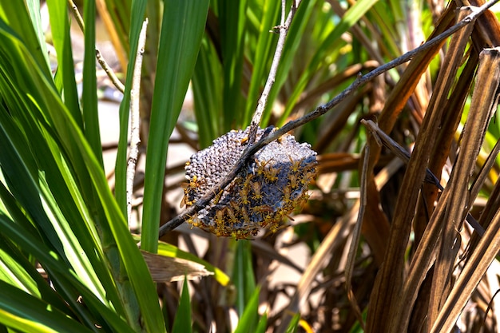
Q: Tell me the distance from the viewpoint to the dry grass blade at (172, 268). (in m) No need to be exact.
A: ~0.84 metres
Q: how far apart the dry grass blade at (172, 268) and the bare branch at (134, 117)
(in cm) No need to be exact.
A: ~17 centimetres
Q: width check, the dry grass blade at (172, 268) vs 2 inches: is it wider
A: no
